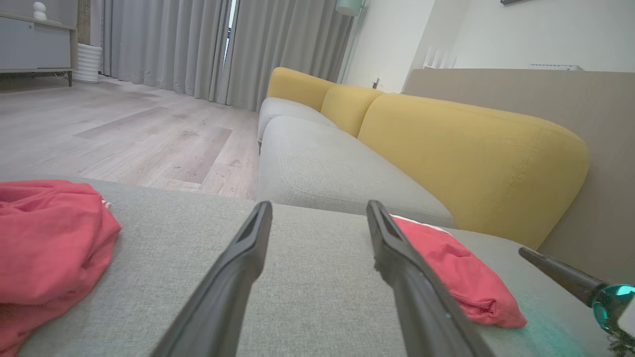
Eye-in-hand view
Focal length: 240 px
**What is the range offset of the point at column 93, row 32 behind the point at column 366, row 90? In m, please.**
0.77 m

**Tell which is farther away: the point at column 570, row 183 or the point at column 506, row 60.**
The point at column 506, row 60

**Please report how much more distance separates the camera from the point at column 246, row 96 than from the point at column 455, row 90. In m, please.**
2.01 m

